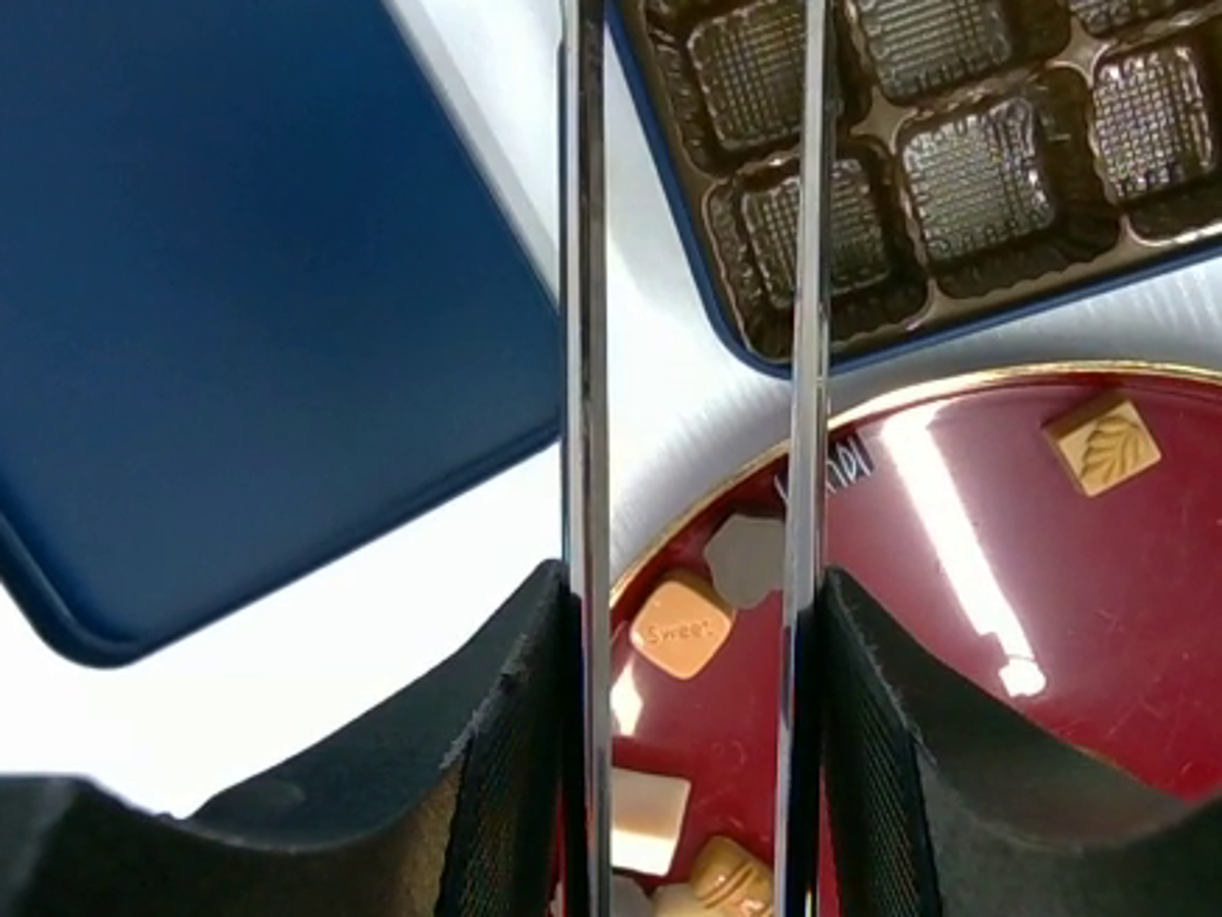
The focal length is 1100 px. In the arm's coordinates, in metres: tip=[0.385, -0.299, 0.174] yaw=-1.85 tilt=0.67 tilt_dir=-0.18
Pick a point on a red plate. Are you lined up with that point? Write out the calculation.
Red plate: at (1156, 619)
Where the gripper would land, going straight down: (739, 406)
Offset right in the picture ≈ 0.117 m
Offset up in the picture ≈ -0.058 m
Picture right, in the arm's axes = (cos(yaw), sin(yaw)) = (cos(-1.85), sin(-1.85)) = (-0.276, -0.961)
Picture up, in the arm's axes = (-sin(yaw), cos(yaw)) = (0.961, -0.276)
Move = offset right * picture right + offset up * picture up = 0.117 * (-0.276, -0.961) + (-0.058) * (0.961, -0.276) = (-0.088, -0.096) m
Target = tip + move = (0.385, -0.299) + (-0.088, -0.096) = (0.297, -0.395) m
Distance to move = sqrt((-0.088)^2 + (-0.096)^2) = 0.130 m
Lined up (within 0.02 m)? 0.130 >= 0.02, so no
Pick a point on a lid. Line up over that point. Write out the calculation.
Lid: at (194, 306)
Where the gripper would land, going straight down: (739, 406)
Offset right in the picture ≈ -0.155 m
Offset up in the picture ≈ 0.027 m
Picture right, in the arm's axes = (cos(yaw), sin(yaw)) = (cos(-1.85), sin(-1.85)) = (-0.276, -0.961)
Picture up, in the arm's axes = (-sin(yaw), cos(yaw)) = (0.961, -0.276)
Move = offset right * picture right + offset up * picture up = -0.155 * (-0.276, -0.961) + 0.027 * (0.961, -0.276) = (0.069, 0.142) m
Target = tip + move = (0.385, -0.299) + (0.069, 0.142) = (0.454, -0.157) m
Distance to move = sqrt(0.069^2 + 0.142^2) = 0.158 m
Lined up before the move (within 0.02 m)? 0.158 >= 0.02, so no
